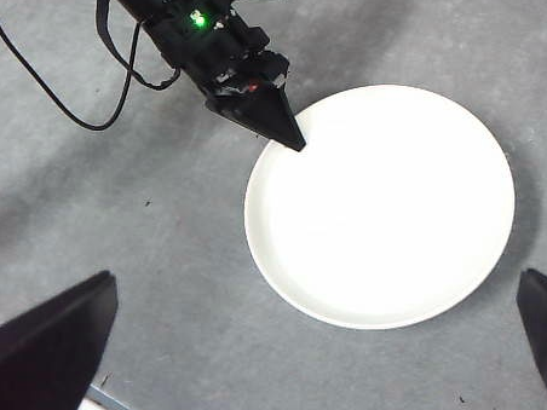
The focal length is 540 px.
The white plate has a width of 8 inches.
